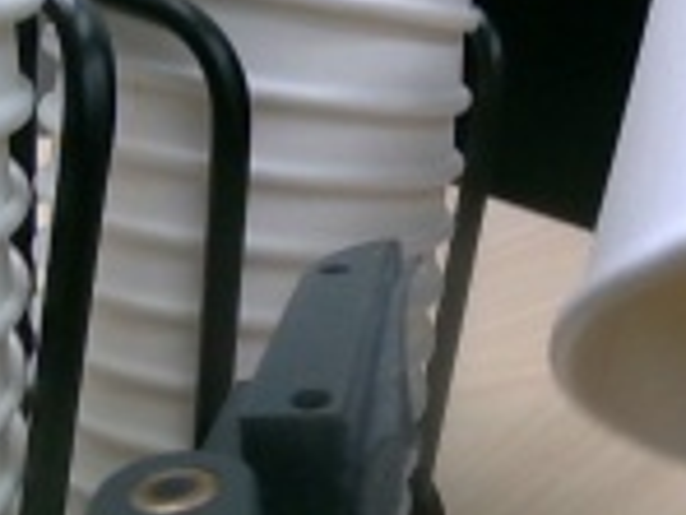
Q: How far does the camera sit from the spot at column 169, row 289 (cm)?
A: 18.0 centimeters.
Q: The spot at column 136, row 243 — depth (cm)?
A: 17.9 centimeters.
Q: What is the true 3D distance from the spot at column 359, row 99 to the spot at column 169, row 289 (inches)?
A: 1.8 inches.
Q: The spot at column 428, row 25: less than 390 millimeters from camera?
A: Yes.
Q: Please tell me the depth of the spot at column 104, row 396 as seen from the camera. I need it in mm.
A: 190 millimeters.
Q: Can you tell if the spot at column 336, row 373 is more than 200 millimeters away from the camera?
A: No.
